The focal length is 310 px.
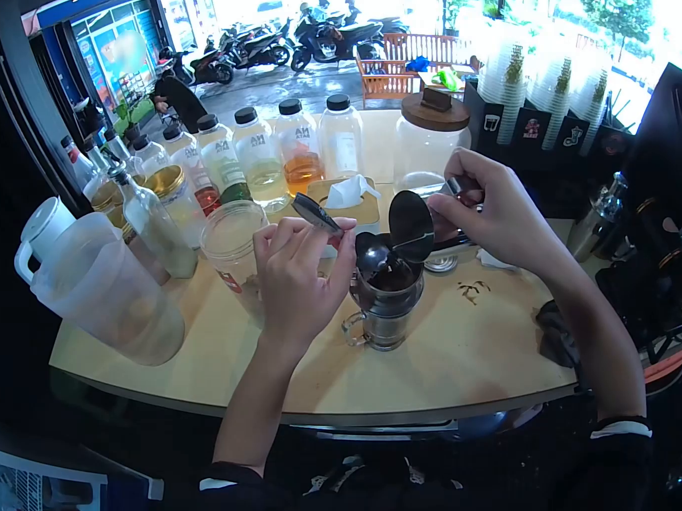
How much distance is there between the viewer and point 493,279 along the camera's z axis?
1.644 ft

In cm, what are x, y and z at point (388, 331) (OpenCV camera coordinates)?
(6.6, 10.5, 41.2)

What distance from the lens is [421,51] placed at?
390.8 cm

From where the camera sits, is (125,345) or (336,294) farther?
(125,345)

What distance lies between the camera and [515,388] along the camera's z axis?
38.1 centimetres

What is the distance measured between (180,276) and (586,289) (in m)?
0.64

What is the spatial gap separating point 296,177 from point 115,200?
39.9cm

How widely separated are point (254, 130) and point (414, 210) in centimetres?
37.8

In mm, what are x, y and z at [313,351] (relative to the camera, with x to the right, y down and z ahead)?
(-42, 147, 453)

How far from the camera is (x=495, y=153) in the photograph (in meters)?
0.51

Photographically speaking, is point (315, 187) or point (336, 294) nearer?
point (336, 294)

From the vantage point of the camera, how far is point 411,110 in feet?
1.55

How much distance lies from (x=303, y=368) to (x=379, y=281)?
19.0 cm

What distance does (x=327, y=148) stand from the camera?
56.8 centimetres

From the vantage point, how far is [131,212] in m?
0.43

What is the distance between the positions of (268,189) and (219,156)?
0.452 feet

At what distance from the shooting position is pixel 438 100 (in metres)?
0.47

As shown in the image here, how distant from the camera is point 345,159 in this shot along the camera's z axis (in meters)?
0.64

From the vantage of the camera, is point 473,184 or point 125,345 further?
point 125,345

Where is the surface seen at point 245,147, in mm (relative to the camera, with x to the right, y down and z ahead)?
(-193, -221, 578)

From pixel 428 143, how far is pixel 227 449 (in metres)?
0.57
